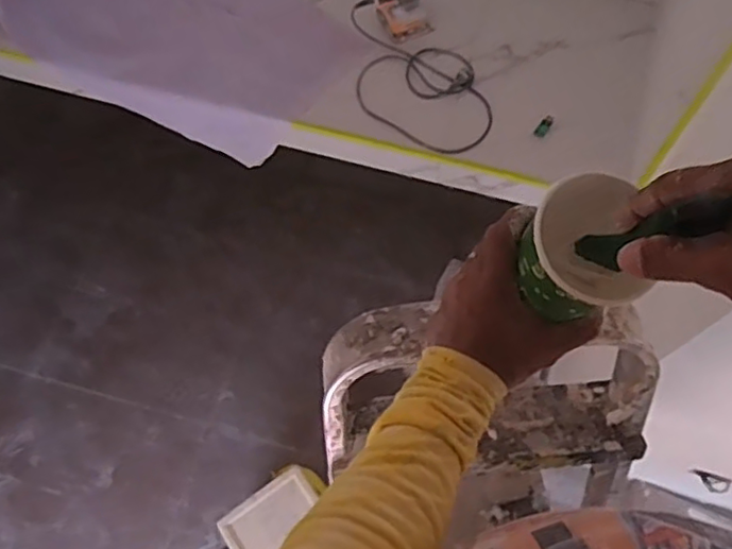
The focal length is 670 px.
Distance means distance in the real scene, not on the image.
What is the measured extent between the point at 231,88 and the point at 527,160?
31.70 inches

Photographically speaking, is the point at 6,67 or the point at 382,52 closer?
the point at 382,52

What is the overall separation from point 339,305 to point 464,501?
60.41 inches

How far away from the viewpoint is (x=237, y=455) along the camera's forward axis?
7.571 feet

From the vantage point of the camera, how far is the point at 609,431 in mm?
649

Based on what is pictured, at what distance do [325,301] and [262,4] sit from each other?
3.477 ft

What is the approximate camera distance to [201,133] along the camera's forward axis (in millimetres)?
1890

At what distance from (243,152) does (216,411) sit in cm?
94.8

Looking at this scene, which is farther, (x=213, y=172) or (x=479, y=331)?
(x=213, y=172)

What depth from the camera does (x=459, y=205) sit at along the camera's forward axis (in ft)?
7.65

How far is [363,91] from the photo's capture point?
1694 mm

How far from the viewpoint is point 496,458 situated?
25.57 inches

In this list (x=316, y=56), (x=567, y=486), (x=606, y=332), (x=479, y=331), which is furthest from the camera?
(x=316, y=56)

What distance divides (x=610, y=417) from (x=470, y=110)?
117.0 centimetres

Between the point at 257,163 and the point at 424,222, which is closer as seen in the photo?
the point at 257,163

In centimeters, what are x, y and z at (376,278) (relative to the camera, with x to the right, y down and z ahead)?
(3.9, 1.5, 242.9)

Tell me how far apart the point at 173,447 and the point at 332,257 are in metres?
0.84

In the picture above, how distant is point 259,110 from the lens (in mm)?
1745

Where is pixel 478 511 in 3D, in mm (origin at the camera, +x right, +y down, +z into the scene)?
(163, 342, 967)

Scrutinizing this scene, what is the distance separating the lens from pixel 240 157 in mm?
1912

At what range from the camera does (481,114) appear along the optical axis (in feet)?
5.47

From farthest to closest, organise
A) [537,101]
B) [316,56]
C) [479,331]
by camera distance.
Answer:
[316,56]
[537,101]
[479,331]

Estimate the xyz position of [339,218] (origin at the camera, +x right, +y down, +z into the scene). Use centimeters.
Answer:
(-9.6, -20.6, 242.5)
